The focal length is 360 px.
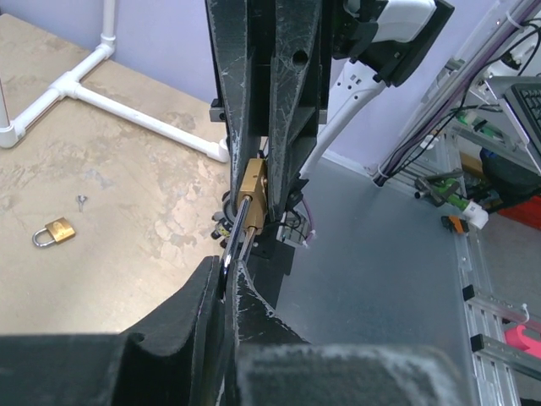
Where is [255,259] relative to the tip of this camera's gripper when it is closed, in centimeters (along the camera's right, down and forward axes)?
(-0.9, 7.6, 51.0)

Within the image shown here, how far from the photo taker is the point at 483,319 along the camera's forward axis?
0.782 m

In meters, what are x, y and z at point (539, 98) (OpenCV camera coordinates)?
(0.435, -0.169, 0.618)

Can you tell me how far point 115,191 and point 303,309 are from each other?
0.395 meters

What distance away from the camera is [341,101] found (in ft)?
1.845

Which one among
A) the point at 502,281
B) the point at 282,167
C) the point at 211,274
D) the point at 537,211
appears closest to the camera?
the point at 211,274

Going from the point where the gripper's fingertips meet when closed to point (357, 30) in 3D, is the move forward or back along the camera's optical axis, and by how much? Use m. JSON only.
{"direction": "forward", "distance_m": 0.165}

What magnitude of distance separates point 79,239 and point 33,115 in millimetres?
276

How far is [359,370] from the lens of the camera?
0.034 meters

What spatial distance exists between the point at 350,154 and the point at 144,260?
586 mm

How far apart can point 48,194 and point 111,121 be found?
224mm

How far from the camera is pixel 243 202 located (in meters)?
0.165

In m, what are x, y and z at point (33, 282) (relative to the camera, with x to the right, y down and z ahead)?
(-0.343, 0.115, 0.496)

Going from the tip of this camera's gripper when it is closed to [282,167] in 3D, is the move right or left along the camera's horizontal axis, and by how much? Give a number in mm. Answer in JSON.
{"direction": "right", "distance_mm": 25}

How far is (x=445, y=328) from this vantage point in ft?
2.396

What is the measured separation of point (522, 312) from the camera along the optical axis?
80.4 cm

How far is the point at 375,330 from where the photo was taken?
66.3 centimetres

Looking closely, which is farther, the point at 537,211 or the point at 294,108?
the point at 537,211

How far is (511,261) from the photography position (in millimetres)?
2367

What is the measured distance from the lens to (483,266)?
88.1 cm

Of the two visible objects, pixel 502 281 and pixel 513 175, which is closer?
pixel 513 175

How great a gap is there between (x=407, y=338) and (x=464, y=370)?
0.401 ft

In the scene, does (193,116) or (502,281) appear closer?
(193,116)

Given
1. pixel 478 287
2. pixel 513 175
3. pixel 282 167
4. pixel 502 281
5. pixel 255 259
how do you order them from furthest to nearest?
1. pixel 502 281
2. pixel 513 175
3. pixel 478 287
4. pixel 255 259
5. pixel 282 167

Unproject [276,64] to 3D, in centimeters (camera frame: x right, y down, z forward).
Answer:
(0.3, -7.0, 18.5)

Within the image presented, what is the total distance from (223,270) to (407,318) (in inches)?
26.38

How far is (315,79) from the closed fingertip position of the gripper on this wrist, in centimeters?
11.9
